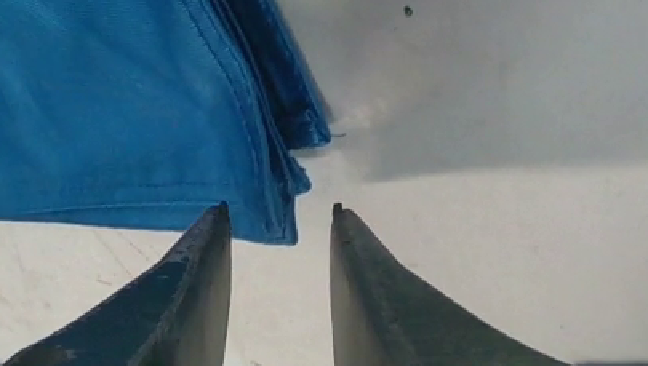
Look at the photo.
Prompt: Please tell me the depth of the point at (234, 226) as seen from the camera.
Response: 17.1 cm

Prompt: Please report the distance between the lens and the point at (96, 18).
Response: 14.7 cm

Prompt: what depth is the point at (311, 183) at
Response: 16.4 cm

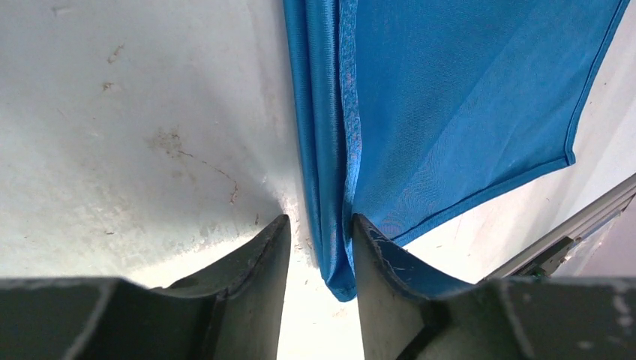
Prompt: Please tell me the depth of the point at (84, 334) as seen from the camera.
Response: 3.0 cm

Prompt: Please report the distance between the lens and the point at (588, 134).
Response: 30.2 cm

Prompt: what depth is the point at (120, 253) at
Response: 11.8 cm

